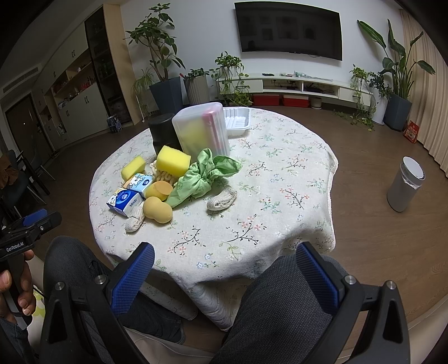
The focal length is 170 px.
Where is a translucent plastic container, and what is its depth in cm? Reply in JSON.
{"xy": [199, 125], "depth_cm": 32.1}
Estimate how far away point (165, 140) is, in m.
0.370
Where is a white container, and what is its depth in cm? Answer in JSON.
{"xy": [237, 118], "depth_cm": 57.9}
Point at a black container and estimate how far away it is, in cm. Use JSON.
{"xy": [161, 126], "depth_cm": 34.9}
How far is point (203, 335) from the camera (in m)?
0.477
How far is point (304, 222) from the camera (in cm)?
25.7
